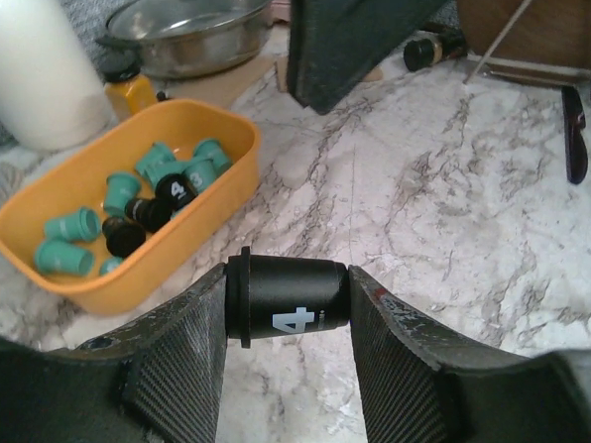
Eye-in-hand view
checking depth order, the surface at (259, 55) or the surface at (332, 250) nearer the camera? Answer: surface at (332, 250)
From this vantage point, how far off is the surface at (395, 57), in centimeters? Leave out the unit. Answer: 60.1
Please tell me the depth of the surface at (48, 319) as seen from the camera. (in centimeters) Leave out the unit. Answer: 34.2
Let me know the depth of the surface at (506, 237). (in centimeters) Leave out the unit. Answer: 36.0
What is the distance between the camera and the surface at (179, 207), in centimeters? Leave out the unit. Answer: 39.0
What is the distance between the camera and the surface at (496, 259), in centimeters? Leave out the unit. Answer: 34.5
